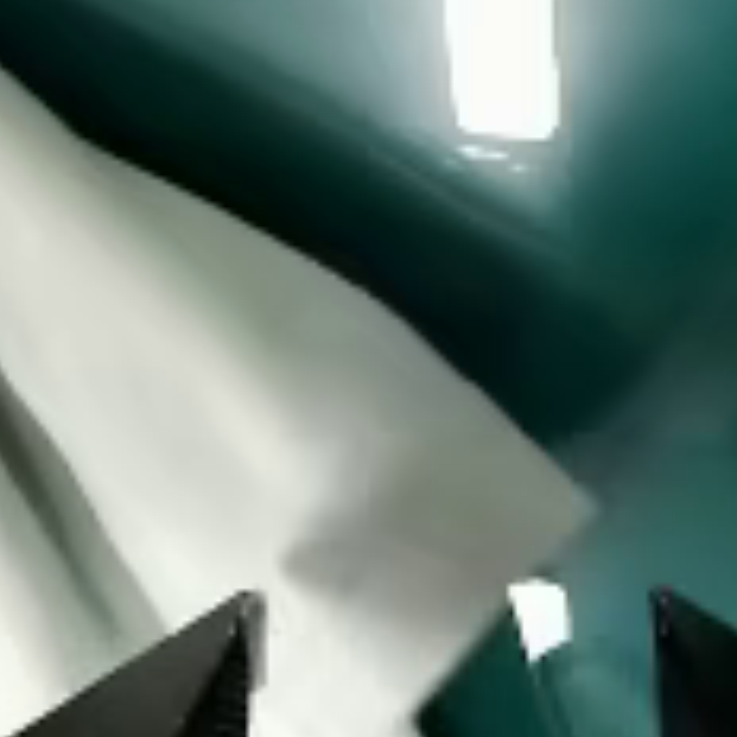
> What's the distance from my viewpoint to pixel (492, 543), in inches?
7 inches
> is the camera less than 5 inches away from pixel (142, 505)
nope
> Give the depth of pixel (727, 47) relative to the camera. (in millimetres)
149 millimetres
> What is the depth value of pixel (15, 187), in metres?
0.17 metres
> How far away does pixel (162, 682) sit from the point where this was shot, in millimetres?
140 millimetres
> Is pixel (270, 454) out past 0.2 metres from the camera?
nope
